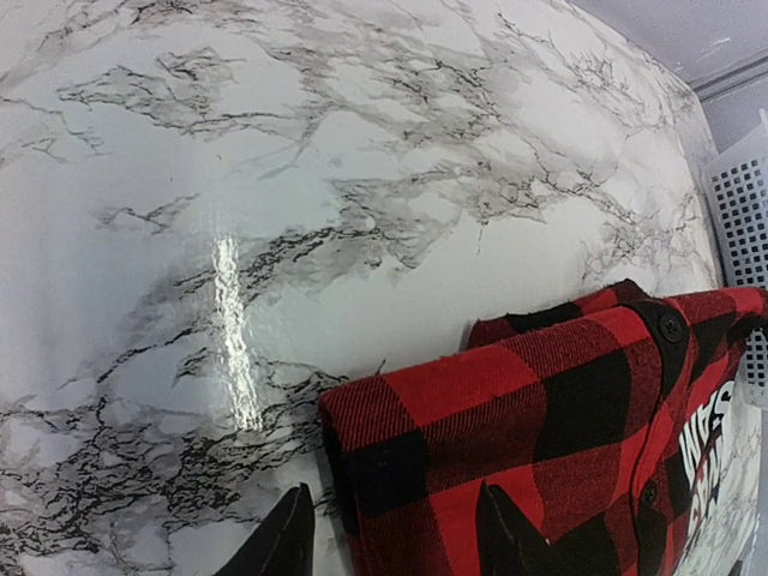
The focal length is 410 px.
Could you tell me how far to the left or right the plaid shirt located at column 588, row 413 is from the fingers? Roughly is fine.

68 mm to the right.

Could you tell me how far to the left or right the black button located at column 670, row 327 is from the fingers? Roughly is fine.

115 mm to the right.

How much farther forward along the gripper's pointing direction is the black button located at column 670, row 327 than the fingertips? Roughly is fine.

~61 mm.

Give the along-axis distance from the fingertip plane to the plaid shirt. Roughly is fine.

~35 mm.

